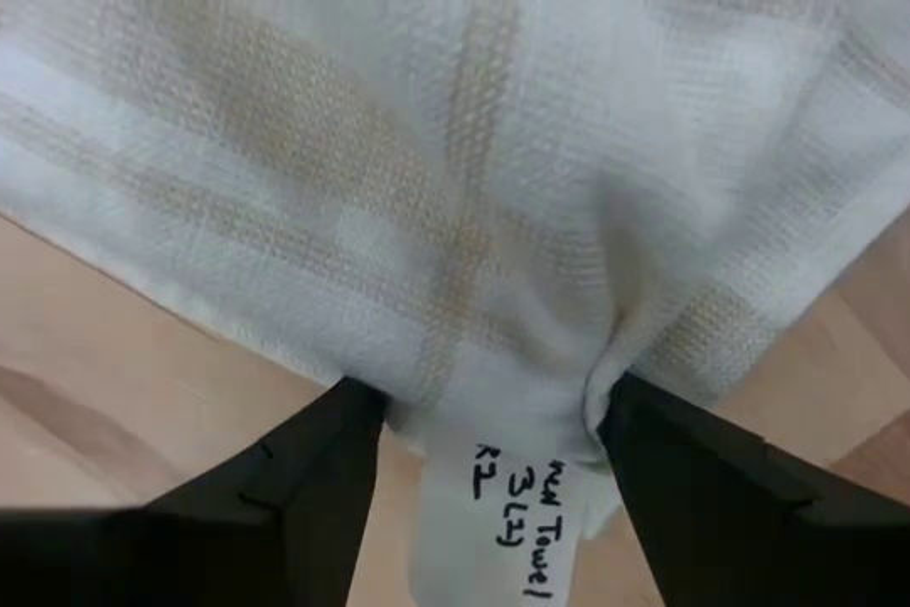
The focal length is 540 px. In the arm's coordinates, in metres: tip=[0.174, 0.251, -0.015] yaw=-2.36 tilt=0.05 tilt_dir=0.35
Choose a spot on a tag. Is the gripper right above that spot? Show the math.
Tag: pixel (503, 499)
Spot straight below the gripper: (495, 394)
Offset right in the picture ~ 0.002 m
Offset up in the picture ~ -0.022 m
Picture right, in the arm's axes = (cos(yaw), sin(yaw)) = (cos(-2.36), sin(-2.36)) = (-0.710, -0.704)
Picture up, in the arm's axes = (-sin(yaw), cos(yaw)) = (0.704, -0.710)
Move = offset right * picture right + offset up * picture up = 0.002 * (-0.710, -0.704) + (-0.022) * (0.704, -0.710) = (-0.017, 0.014) m
New position = tip + move = (0.174, 0.251) + (-0.017, 0.014) = (0.157, 0.265) m
Distance to move = sqrt((-0.017)**2 + 0.014**2) = 0.022 m
Lined up (within 0.02 m)? 0.022 >= 0.02, so no
